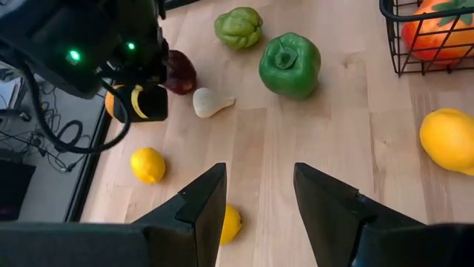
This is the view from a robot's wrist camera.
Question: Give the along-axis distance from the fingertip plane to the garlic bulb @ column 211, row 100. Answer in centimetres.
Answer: 28 cm

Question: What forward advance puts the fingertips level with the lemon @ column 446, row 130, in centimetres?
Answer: 12 cm

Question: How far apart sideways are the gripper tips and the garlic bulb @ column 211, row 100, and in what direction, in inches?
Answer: 2 in left

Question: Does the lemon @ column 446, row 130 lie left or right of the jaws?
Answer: right

